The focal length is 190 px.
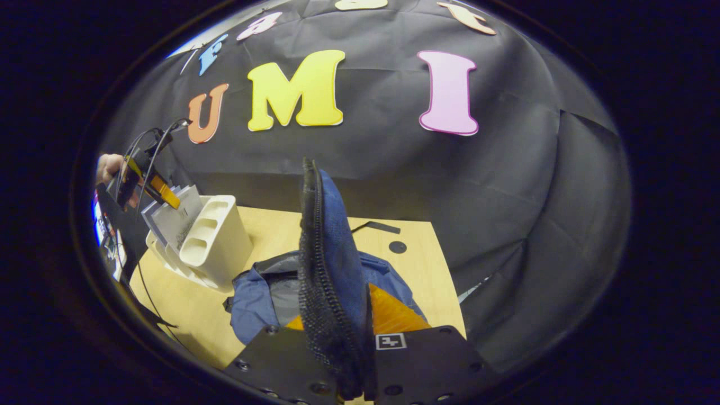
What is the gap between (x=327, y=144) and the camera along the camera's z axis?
0.538 meters

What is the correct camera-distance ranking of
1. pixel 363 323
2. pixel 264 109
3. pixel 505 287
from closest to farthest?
pixel 363 323
pixel 264 109
pixel 505 287

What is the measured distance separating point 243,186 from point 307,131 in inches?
15.63

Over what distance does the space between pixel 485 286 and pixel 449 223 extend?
1.734 feet

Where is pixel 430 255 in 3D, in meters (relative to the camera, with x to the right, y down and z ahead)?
(0.233, 0.126, 0.548)

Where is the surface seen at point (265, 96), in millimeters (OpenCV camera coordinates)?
(-317, -488, 448)

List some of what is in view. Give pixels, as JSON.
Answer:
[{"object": "blue schoolbag", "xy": [329, 248]}]

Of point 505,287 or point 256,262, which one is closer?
point 256,262

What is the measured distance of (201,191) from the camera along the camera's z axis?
2.120 ft

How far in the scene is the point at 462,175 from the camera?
1.682ft

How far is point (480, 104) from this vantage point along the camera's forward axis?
1.132ft

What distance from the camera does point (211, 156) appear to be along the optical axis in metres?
0.577

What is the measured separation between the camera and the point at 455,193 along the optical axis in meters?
0.560

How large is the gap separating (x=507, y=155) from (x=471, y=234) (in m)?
0.368

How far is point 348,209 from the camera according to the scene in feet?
2.262

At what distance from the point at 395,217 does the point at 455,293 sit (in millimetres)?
387

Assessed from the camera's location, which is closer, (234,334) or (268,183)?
(234,334)

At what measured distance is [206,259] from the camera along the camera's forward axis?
11.55 inches
